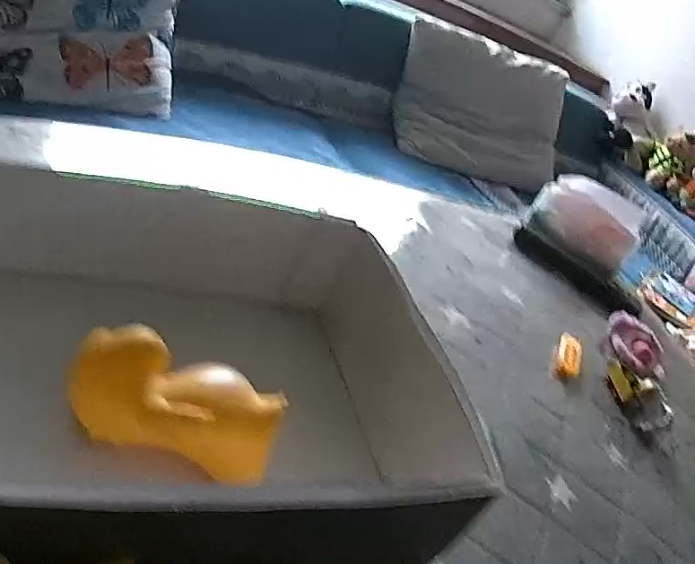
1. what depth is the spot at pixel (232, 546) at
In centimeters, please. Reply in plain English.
The picture puts the spot at pixel (232, 546) at a depth of 21.6cm.
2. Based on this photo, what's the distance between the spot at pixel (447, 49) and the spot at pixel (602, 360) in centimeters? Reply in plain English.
The straight-line distance between the spot at pixel (447, 49) and the spot at pixel (602, 360) is 164.1cm.
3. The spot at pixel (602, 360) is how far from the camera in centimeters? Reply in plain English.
In camera coordinates, the spot at pixel (602, 360) has a depth of 56.9cm.
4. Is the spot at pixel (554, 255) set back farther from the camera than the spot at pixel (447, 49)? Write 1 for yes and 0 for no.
0
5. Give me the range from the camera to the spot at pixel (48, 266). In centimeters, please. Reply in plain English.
Measured from the camera, the spot at pixel (48, 266) is 34.1cm away.
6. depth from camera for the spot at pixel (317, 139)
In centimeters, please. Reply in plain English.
The z-distance from the camera to the spot at pixel (317, 139) is 177.4cm.
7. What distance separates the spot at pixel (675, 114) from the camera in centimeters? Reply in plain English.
Measured from the camera, the spot at pixel (675, 114) is 237.7cm away.
